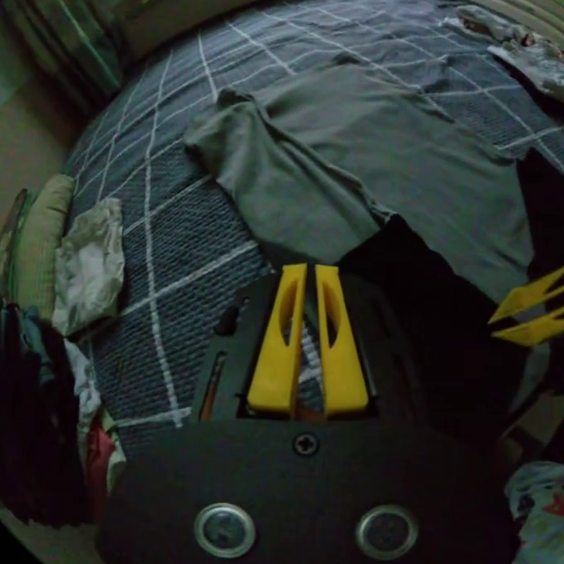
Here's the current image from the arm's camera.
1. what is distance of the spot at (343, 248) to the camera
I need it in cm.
approximately 27.2 centimeters
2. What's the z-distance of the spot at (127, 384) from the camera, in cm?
approximately 31.8 centimeters
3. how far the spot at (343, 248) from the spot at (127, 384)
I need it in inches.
approximately 15.8 inches
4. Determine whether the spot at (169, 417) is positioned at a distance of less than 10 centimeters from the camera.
no
